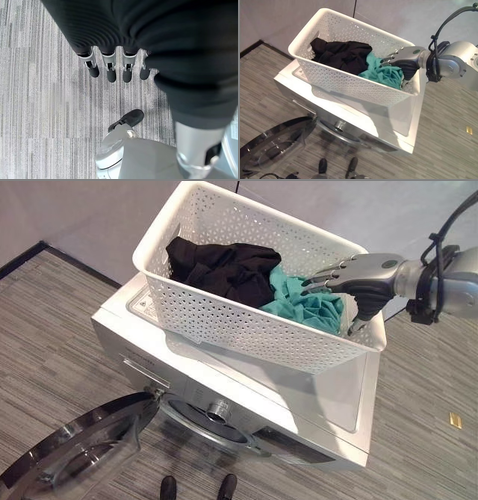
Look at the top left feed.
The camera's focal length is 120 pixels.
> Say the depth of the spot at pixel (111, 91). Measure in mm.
532 millimeters
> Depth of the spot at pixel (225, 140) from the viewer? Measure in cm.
30.9 centimeters
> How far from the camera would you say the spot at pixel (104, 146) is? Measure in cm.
26.6 centimeters
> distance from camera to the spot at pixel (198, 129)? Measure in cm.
7.0 centimeters
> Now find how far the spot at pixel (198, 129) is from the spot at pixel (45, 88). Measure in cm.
62.3 centimeters
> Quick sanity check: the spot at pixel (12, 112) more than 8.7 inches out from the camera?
yes
